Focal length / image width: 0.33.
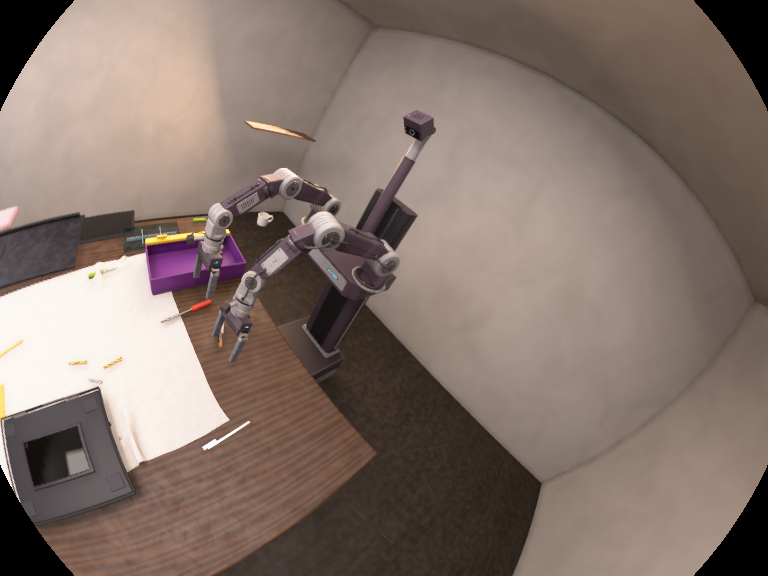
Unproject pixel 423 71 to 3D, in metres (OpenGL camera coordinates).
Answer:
(0.347, 1.905, -1.655)

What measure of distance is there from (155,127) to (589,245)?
3454mm

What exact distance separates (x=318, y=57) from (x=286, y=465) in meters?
3.087

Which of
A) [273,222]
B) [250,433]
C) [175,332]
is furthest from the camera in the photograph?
[273,222]

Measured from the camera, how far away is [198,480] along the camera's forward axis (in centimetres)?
39.4

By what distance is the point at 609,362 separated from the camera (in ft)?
4.219

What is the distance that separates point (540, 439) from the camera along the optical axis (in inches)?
65.61

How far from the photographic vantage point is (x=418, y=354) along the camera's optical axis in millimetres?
2268

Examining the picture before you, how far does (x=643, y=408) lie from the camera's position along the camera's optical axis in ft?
3.564

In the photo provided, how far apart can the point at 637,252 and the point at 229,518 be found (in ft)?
7.647

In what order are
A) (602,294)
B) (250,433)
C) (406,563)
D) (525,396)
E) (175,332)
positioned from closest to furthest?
(250,433), (175,332), (406,563), (602,294), (525,396)

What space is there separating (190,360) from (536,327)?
78.39 inches

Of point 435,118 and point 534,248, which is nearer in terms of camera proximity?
point 534,248

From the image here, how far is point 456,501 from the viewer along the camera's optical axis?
1302 millimetres

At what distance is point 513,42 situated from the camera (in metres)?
0.982

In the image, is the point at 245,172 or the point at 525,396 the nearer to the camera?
the point at 525,396

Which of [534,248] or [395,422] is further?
[395,422]

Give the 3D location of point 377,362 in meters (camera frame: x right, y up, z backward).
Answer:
(-0.053, -0.610, -2.025)

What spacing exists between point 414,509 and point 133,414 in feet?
5.149

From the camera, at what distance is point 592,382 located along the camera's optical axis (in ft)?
4.516

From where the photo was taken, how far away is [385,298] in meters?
2.368

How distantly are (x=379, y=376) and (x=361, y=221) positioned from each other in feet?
4.142

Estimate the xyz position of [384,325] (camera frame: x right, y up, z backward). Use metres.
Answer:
(0.005, -0.359, -2.425)
